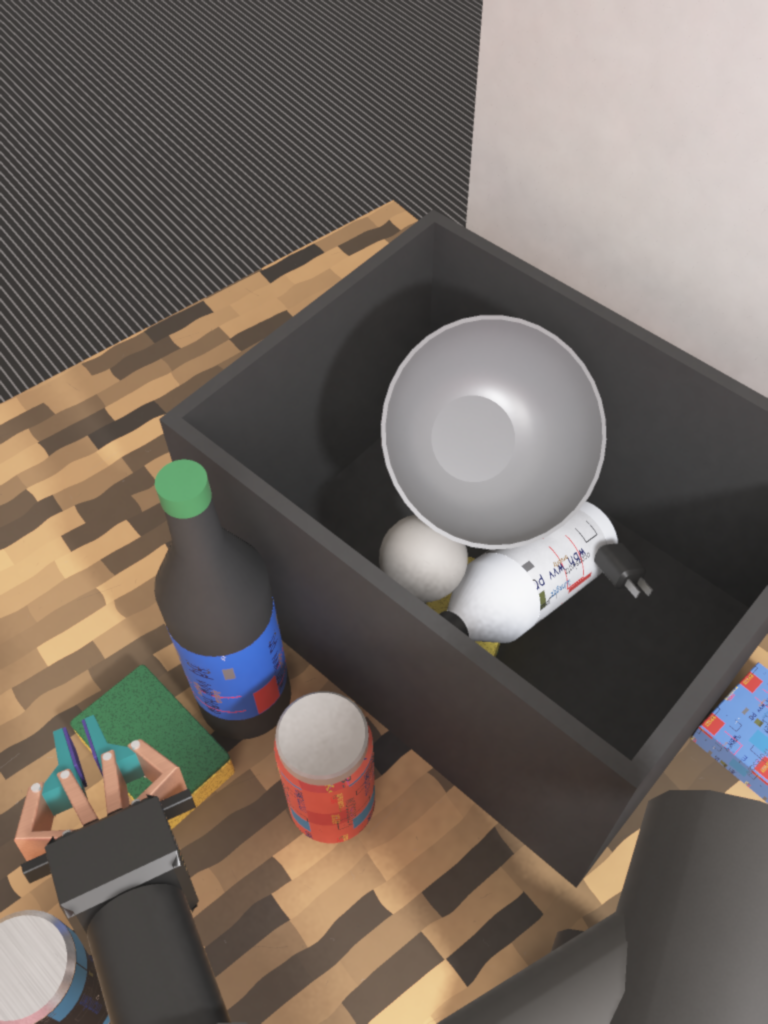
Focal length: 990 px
I wonder if the jar at (x=326, y=766) is further away from the camera than the sponge at (x=161, y=729).
Answer:
No.
Is the bowl at (x=493, y=432) more remote from the camera than the spot at (x=25, y=85)?
Answer:
No.
So how far away from us is the spot at (x=628, y=714) in this picture? Use a full sentence.
Answer:
The distance between the lens and the spot at (x=628, y=714) is 80.4 cm.
Of the spot at (x=535, y=985) and the spot at (x=513, y=648), is the latter farther from the camera?
Answer:
Yes.
Tell me the distance from the viewpoint to the bottle at (x=528, y=579). Use a full sentence.
Answer:
The estimated depth of the bottle at (x=528, y=579) from the camera is 74.5 cm.
